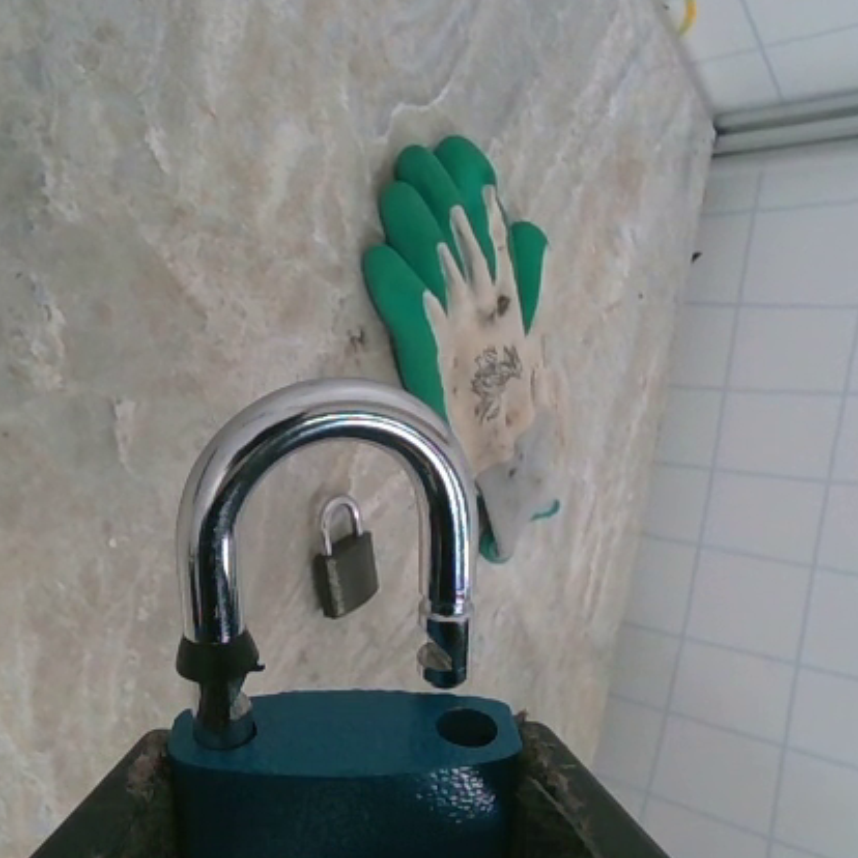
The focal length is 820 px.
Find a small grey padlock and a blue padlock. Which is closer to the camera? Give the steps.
Small grey padlock: pixel (342, 558), depth: about 34.8 cm
Blue padlock: pixel (342, 850), depth: about 8.2 cm
Compare the depths: 8.2 < 34.8
Closer to the camera: blue padlock
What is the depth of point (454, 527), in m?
0.083
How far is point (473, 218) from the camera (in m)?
0.373
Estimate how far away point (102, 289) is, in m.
0.257
